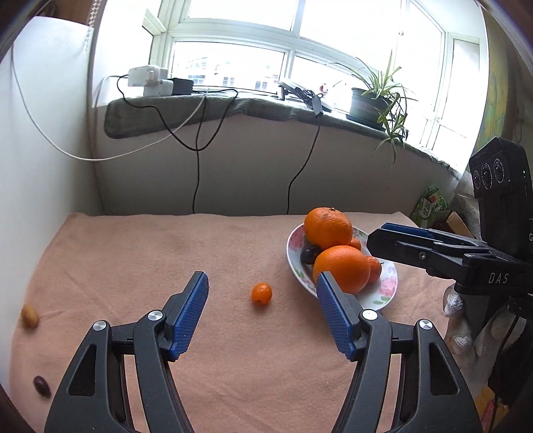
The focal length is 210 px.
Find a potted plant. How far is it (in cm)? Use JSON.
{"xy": [380, 104], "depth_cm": 45.2}
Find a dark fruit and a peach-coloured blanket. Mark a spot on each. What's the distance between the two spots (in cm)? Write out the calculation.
Dark fruit: at (308, 256), depth ≈ 26.7 cm
Peach-coloured blanket: at (269, 369), depth ≈ 16.8 cm
Offset across the image ≈ 11.6 cm
Depth offset = 26.7 - 16.8 = 9.9 cm
Total distance = √(offset across the image² + depth offset²) = √(11.6² + 9.9²) = 15.3 cm
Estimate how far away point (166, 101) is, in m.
0.34
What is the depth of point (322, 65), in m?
0.99
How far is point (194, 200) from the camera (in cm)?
47.3
